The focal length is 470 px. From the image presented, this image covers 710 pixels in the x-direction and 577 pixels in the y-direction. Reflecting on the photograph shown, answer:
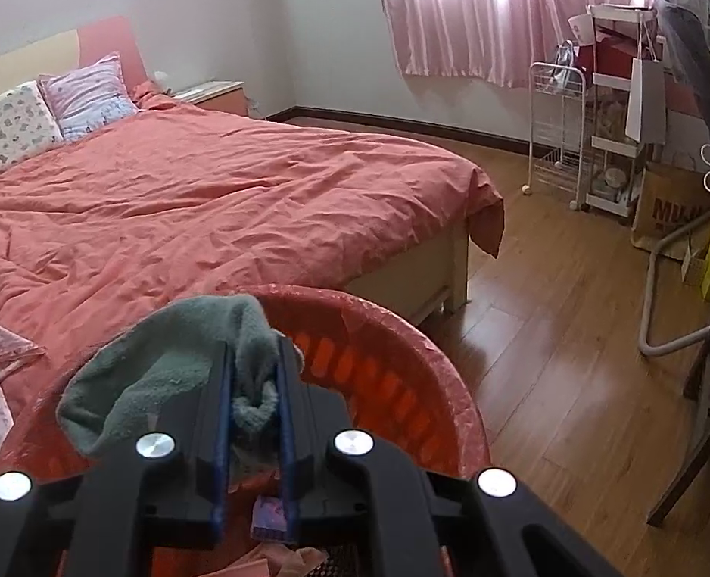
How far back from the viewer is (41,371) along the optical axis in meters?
0.587

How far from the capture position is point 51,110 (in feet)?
5.866

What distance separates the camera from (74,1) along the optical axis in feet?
5.981

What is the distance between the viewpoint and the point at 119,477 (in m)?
0.065

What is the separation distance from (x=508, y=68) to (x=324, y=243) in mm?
1670

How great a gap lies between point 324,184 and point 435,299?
47.2cm

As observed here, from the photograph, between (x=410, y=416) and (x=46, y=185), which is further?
(x=46, y=185)

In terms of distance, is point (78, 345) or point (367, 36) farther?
point (367, 36)

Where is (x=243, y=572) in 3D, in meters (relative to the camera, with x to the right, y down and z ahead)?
(-0.084, 0.255, 0.351)

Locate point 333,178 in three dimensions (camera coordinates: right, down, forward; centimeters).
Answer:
(-4.7, -25.3, 105.7)

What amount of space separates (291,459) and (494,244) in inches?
49.46

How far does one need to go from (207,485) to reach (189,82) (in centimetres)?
296.8

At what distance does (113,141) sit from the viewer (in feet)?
5.552

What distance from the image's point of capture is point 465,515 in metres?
0.075

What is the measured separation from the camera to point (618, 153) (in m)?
1.553

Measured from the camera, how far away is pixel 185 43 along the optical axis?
2433mm

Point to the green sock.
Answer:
(151, 378)

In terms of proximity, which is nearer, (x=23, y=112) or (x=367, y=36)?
(x=23, y=112)
